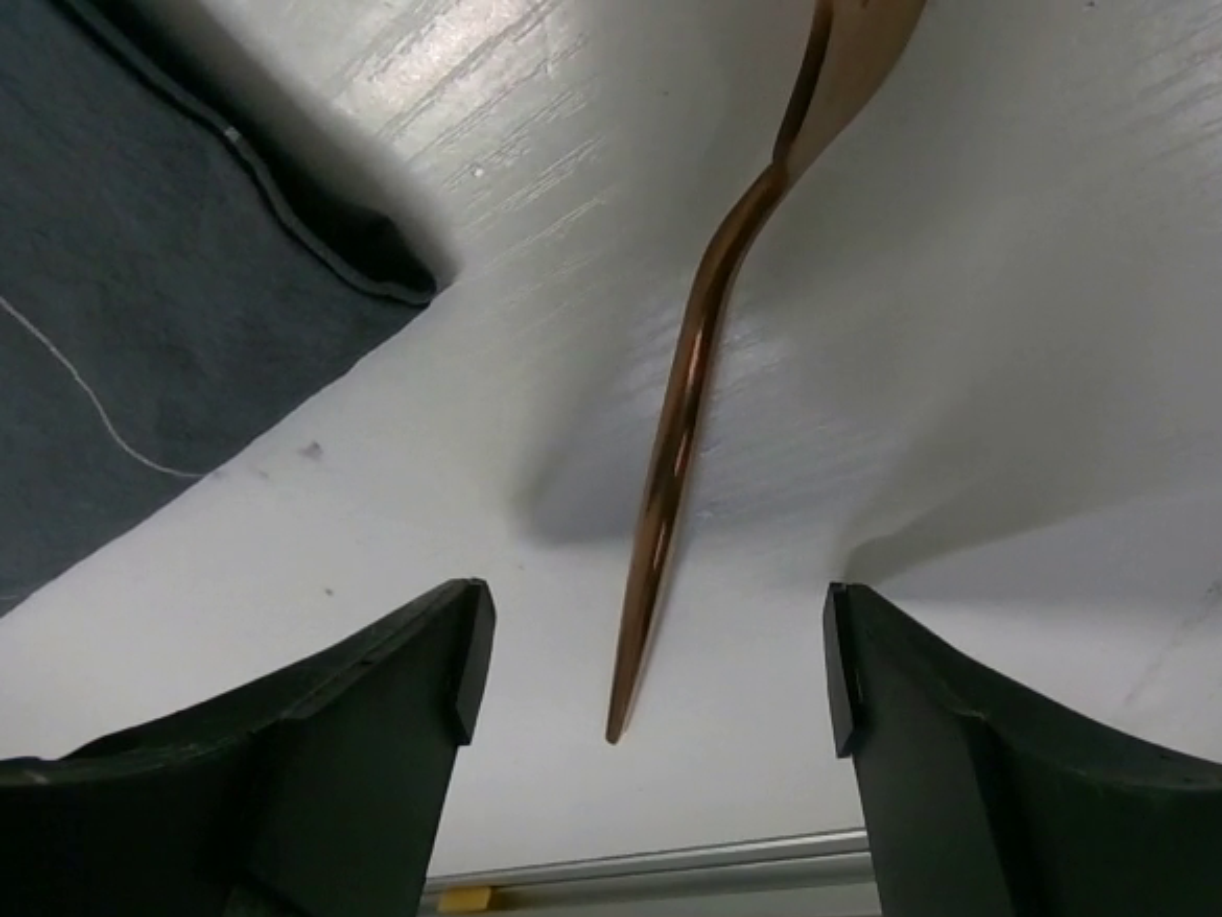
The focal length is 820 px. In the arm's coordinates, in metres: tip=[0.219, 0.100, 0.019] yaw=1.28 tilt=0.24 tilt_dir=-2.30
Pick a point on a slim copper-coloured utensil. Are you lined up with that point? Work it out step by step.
Slim copper-coloured utensil: pixel (857, 40)
Spot straight below the gripper: (665, 568)
Error right in the image ≈ 0.024 m
Error up in the image ≈ 0.092 m
Image right, in the arm's axes = (cos(yaw), sin(yaw)) = (cos(1.28), sin(1.28)) = (0.287, 0.958)
Image up, in the arm's axes = (-sin(yaw), cos(yaw)) = (-0.958, 0.287)
Move = error right * image right + error up * image up = 0.024 * (0.287, 0.958) + 0.092 * (-0.958, 0.287) = (-0.081, 0.049) m
Goal = tip + move = (0.219, 0.100) + (-0.081, 0.049) = (0.138, 0.149) m
Distance to move = sqrt((-0.081)^2 + 0.049^2) = 0.095 m
Lined up (within 0.02 m)? 0.095 >= 0.02, so no
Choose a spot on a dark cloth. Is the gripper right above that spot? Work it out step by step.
Dark cloth: pixel (189, 287)
Spot straight below the gripper: (665, 568)
Error right in the image ≈ -0.072 m
Error up in the image ≈ 0.055 m
Image right, in the arm's axes = (cos(yaw), sin(yaw)) = (cos(1.28), sin(1.28)) = (0.287, 0.958)
Image up, in the arm's axes = (-sin(yaw), cos(yaw)) = (-0.958, 0.287)
Move = error right * image right + error up * image up = -0.072 * (0.287, 0.958) + 0.055 * (-0.958, 0.287) = (-0.073, -0.053) m
Goal = tip + move = (0.219, 0.100) + (-0.073, -0.053) = (0.146, 0.047) m
Distance to move = sqrt((-0.073)^2 + (-0.053)^2) = 0.090 m
Lined up (within 0.02 m)? 0.090 >= 0.02, so no
